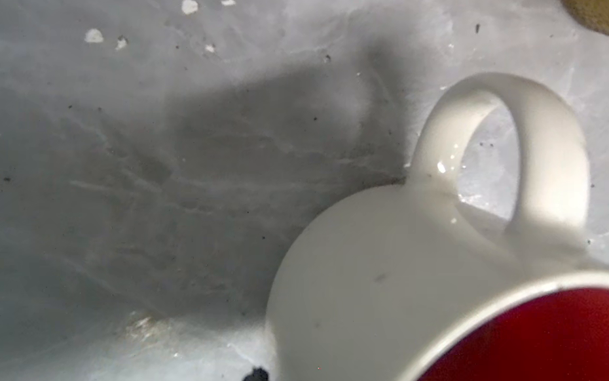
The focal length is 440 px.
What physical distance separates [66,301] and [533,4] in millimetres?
174

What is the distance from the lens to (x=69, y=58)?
0.124 m

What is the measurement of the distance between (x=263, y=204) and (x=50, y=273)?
64 millimetres

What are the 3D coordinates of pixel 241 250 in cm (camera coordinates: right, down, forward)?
(-2.0, 1.7, 14.3)

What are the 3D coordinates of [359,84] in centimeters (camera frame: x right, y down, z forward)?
(1.8, -3.2, 13.9)

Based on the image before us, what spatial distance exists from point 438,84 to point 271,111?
2.23 inches

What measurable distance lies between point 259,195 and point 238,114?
0.080 ft

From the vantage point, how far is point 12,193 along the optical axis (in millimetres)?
128

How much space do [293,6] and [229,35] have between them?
2.1cm

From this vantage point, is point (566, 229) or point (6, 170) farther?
point (6, 170)

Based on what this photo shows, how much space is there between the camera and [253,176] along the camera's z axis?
13.9 cm

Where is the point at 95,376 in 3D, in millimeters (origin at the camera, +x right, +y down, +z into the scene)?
(-63, 52, 143)

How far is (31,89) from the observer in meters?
0.124

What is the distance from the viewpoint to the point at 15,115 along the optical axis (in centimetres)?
12.4

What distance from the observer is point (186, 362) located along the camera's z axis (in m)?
0.147

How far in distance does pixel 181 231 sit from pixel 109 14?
0.062 metres

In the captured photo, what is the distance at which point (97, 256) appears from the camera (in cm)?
13.6

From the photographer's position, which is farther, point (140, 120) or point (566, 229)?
point (140, 120)

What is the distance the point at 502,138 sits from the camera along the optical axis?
0.495 ft

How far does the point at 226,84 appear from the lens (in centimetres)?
13.2
